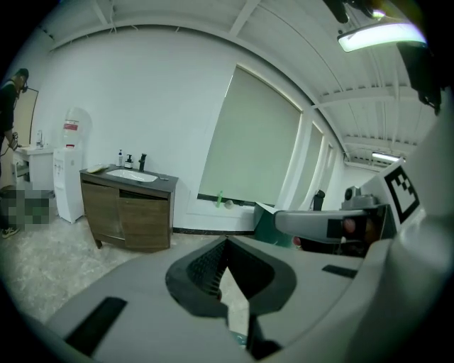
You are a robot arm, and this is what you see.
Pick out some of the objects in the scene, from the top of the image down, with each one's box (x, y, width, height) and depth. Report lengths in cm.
- black soap bottle: [124, 155, 9, 14]; 88.3 cm
- white sink basin: [106, 169, 51, 13]; 73.6 cm

